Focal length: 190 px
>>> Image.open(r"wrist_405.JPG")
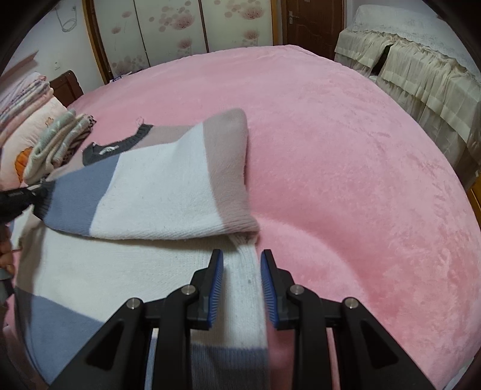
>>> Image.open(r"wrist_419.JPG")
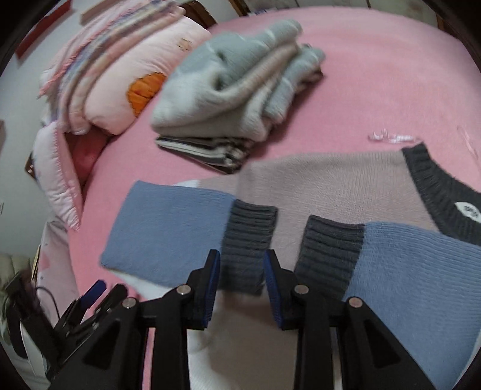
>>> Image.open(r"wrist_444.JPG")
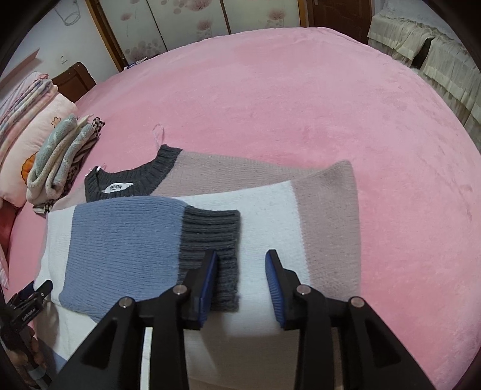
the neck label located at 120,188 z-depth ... 17 cm
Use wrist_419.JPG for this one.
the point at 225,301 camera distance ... 13 cm
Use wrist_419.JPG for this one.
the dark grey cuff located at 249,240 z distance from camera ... 14 cm
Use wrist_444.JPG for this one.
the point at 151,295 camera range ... 11 cm
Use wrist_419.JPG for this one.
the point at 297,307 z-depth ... 7 cm
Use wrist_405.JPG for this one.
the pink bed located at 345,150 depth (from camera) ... 18 cm
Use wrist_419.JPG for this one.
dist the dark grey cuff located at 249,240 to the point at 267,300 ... 5 cm
